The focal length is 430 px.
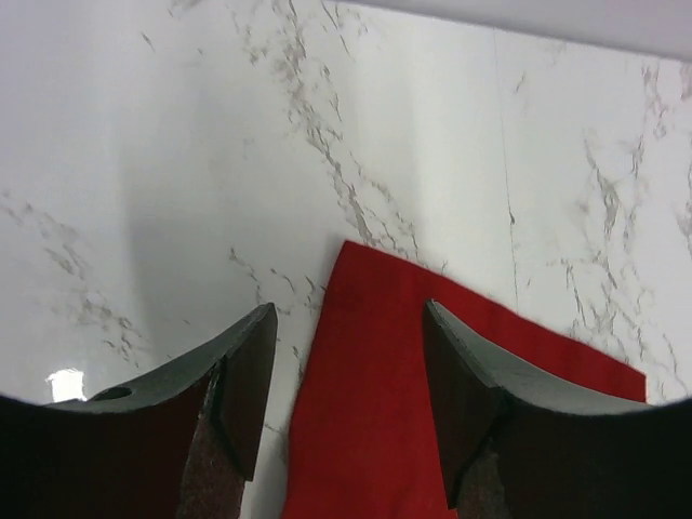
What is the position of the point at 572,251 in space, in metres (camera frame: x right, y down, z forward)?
(0.113, -0.005, 0.217)

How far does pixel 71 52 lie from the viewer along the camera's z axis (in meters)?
0.133

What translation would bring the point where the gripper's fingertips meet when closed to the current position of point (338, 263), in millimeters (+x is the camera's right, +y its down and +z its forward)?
(-3, -18, 17)

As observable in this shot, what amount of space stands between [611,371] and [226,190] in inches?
8.40

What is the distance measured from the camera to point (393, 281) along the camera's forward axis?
0.575 ft

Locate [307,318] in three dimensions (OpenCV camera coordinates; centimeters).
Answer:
(-1.7, 2.2, 16.1)

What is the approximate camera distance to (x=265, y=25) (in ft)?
0.516

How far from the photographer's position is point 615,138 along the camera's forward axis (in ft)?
0.760

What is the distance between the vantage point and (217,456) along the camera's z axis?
8.7 cm

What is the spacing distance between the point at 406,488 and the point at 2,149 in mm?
187

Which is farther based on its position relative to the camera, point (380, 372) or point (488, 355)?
point (380, 372)

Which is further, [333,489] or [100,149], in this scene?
[333,489]

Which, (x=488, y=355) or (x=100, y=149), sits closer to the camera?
(x=488, y=355)

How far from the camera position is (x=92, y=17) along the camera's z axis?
0.135 m

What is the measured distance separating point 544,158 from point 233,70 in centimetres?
15.2

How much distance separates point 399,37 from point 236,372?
15.3 cm

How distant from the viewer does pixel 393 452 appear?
0.174 meters

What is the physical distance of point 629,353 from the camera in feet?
0.762

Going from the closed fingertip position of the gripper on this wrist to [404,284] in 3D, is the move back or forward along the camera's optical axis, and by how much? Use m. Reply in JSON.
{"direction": "forward", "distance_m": 0.028}

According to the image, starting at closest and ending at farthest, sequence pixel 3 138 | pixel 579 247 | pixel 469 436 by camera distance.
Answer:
pixel 469 436 → pixel 3 138 → pixel 579 247

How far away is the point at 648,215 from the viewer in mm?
241

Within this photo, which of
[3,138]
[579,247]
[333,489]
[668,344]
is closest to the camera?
[3,138]

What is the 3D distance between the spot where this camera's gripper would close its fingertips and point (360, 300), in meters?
0.021

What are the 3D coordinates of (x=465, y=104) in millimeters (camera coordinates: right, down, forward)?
(52, -72, 192)

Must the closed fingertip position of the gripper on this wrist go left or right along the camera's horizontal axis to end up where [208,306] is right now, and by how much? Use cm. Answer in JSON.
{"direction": "left", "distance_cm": 4.8}

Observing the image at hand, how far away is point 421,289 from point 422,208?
1.37 inches

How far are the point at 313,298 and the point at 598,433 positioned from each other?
12.4 cm
